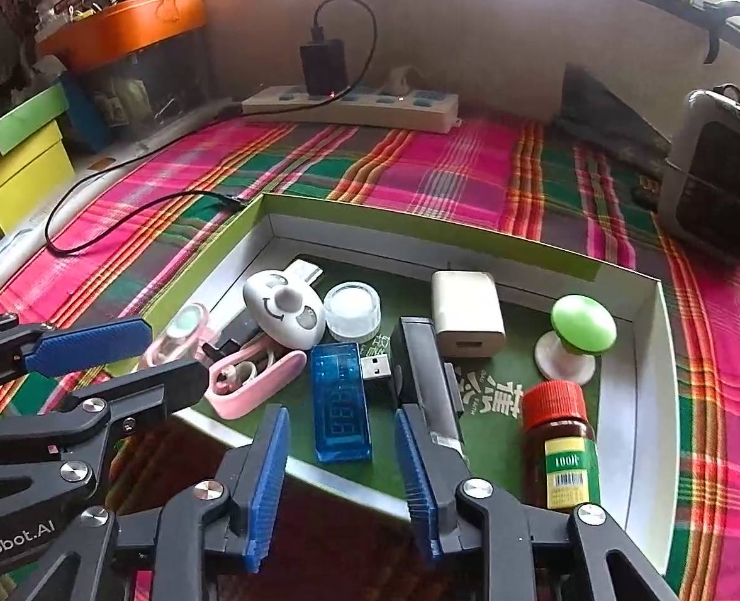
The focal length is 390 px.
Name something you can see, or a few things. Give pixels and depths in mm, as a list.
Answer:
- green-rimmed tray (442,224): 202 mm
- black adapter (322,67): 384 mm
- red-capped bottle (561,444): 119 mm
- green-topped knob (583,325): 153 mm
- white charger (467,312): 175 mm
- black block (426,381): 143 mm

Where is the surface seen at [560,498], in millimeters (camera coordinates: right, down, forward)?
(65, 65, 106)

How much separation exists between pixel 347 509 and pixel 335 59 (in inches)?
17.34

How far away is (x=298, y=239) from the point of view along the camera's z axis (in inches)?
9.72

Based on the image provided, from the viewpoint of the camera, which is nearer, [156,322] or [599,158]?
[156,322]

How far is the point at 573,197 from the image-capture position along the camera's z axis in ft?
0.952

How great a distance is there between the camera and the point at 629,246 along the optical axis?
0.242 metres

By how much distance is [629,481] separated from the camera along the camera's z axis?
13.2 cm

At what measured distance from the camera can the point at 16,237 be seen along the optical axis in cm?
31.4

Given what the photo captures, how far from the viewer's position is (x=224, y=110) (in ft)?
1.544

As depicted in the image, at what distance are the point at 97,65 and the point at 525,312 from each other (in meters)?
0.591

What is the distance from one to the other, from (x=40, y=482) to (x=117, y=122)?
584 mm

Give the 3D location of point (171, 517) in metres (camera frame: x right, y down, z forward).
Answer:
(-0.039, 0.044, 0.061)

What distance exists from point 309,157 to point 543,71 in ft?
0.974

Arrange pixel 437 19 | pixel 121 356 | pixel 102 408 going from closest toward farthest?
pixel 102 408 → pixel 121 356 → pixel 437 19

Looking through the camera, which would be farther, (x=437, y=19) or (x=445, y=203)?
(x=437, y=19)

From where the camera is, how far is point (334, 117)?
0.400 m

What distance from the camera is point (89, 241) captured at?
0.920 ft
